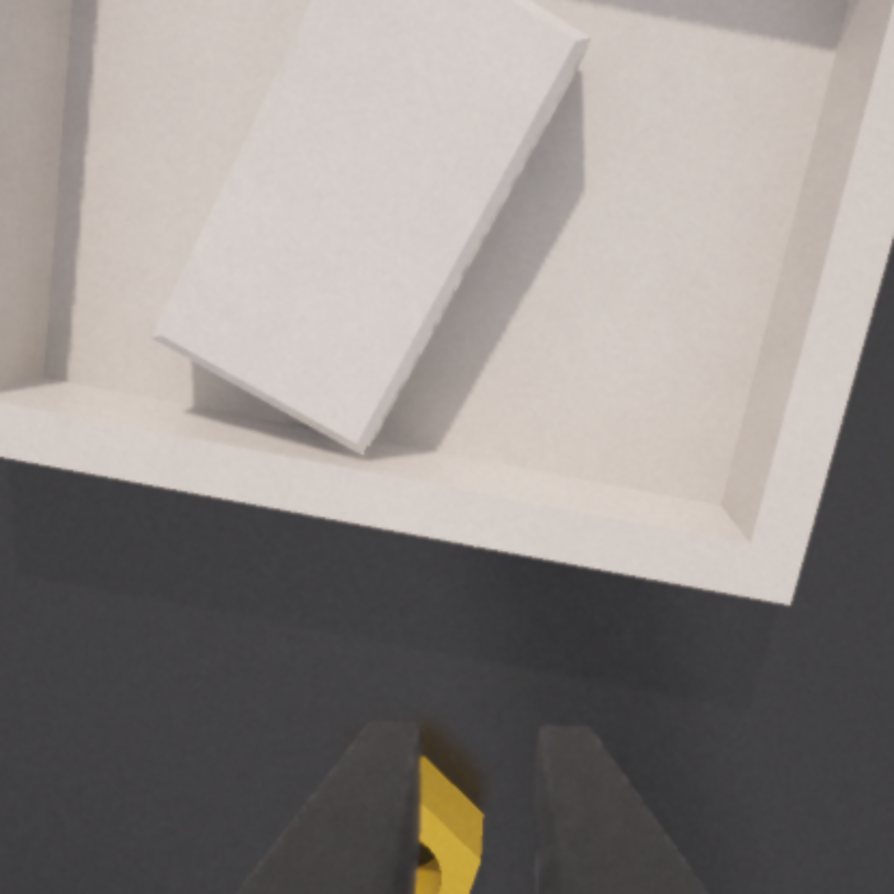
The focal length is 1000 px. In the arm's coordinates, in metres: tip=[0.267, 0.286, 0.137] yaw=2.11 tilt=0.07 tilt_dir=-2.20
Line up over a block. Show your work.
Block: pixel (367, 192)
Going straight down, the gripper lands at: (495, 531)
Error right in the image ~ -0.017 m
Error up in the image ~ 0.051 m
Image right, in the arm's axes = (cos(yaw), sin(yaw)) = (cos(2.11), sin(2.11)) = (-0.513, 0.858)
Image up, in the arm's axes = (-sin(yaw), cos(yaw)) = (-0.858, -0.513)
Move = error right * image right + error up * image up = -0.017 * (-0.513, 0.858) + 0.051 * (-0.858, -0.513) = (-0.035, -0.041) m
Target = tip + move = (0.267, 0.286) + (-0.035, -0.041) = (0.232, 0.245) m
Distance to move = sqrt((-0.035)**2 + (-0.041)**2) = 0.054 m
Already lined up (within 0.02 m)? 0.054 >= 0.02, so no
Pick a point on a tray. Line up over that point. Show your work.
Tray: pixel (574, 326)
Going straight down, the gripper lands at: (495, 531)
Error right in the image ~ 0.011 m
Error up in the image ~ 0.033 m
Image right, in the arm's axes = (cos(yaw), sin(yaw)) = (cos(2.11), sin(2.11)) = (-0.513, 0.858)
Image up, in the arm's axes = (-sin(yaw), cos(yaw)) = (-0.858, -0.513)
Move = error right * image right + error up * image up = 0.011 * (-0.513, 0.858) + 0.033 * (-0.858, -0.513) = (-0.034, -0.007) m
Target = tip + move = (0.267, 0.286) + (-0.034, -0.007) = (0.233, 0.279) m
Distance to move = sqrt((-0.034)**2 + (-0.007)**2) = 0.035 m
Already lined up (within 0.02 m)? 0.035 >= 0.02, so no
